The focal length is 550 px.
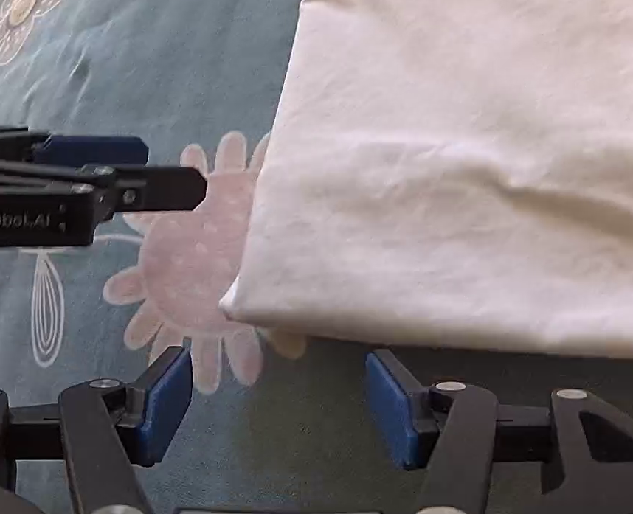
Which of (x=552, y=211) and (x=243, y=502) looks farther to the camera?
(x=243, y=502)

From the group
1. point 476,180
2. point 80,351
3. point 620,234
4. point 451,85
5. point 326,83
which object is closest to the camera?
point 620,234

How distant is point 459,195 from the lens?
0.196 m

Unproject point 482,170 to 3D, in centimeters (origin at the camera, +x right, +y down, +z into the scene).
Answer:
(6.1, -3.1, 19.3)

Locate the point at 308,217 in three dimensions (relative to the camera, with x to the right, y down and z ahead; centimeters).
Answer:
(-0.3, -1.5, 21.7)

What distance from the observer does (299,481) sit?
20.4 centimetres

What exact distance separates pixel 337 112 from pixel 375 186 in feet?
0.143

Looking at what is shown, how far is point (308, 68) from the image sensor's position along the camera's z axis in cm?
24.8

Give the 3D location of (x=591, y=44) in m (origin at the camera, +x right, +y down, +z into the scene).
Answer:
(0.110, -0.082, 0.187)

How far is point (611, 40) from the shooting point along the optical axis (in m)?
0.183

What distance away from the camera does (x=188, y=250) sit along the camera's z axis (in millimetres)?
271

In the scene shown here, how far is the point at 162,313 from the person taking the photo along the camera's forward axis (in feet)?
0.870

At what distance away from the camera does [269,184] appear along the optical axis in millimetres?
229

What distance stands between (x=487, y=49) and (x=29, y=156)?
0.211 metres

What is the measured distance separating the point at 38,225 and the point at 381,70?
0.523 ft

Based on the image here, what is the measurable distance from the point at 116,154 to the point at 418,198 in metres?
0.140

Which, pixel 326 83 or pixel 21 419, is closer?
pixel 21 419

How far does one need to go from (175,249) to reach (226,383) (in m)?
0.078

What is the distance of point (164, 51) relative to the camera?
1.142ft

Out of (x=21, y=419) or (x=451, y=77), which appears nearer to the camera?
(x=21, y=419)

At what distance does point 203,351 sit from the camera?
24.6cm

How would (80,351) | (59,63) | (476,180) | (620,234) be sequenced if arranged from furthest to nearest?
(59,63) > (80,351) > (476,180) > (620,234)

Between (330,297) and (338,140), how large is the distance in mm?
69
